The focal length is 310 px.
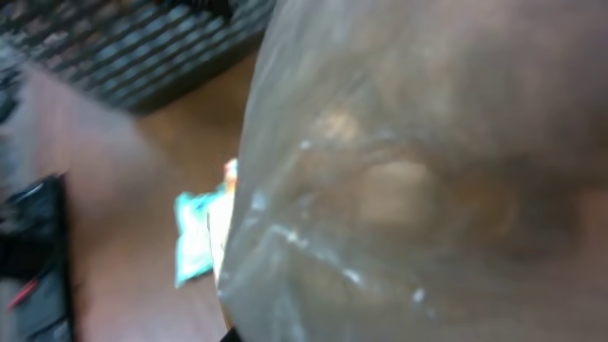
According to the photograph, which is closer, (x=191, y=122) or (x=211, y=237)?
(x=211, y=237)

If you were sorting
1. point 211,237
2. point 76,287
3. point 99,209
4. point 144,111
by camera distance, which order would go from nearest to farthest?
point 211,237 < point 76,287 < point 99,209 < point 144,111

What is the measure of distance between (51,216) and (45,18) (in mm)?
297

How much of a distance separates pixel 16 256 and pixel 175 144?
0.850 feet

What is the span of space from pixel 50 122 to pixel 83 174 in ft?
0.608

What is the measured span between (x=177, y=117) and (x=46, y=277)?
0.314m

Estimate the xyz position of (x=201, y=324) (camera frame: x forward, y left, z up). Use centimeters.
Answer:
(38.7, 12.6, -19.6)

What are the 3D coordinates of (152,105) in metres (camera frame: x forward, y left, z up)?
(0.554, 0.269, 0.115)

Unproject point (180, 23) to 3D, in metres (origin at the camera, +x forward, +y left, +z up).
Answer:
(0.449, 0.178, 0.215)

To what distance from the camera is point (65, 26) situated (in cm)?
39.0

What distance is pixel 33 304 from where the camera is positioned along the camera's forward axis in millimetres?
436

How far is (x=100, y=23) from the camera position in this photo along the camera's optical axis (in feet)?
1.319

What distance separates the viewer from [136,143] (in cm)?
54.8

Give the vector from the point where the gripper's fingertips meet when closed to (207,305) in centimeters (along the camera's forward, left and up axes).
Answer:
(30.2, 12.1, -14.1)

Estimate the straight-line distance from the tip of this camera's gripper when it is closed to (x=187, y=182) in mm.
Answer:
431

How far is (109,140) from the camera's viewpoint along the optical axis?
567 mm

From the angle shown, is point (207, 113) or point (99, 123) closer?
point (207, 113)

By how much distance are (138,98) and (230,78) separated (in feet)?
0.531

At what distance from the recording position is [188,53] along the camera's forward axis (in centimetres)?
49.4

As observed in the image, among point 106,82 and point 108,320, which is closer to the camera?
point 108,320

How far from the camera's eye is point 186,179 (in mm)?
491

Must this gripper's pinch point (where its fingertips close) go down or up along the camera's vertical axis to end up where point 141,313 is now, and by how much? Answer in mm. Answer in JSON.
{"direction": "down", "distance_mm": 158}

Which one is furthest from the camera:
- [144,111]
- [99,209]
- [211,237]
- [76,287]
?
[144,111]

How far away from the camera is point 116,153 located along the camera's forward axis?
0.548 m

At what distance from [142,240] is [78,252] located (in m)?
0.113

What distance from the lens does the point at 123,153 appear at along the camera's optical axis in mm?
544
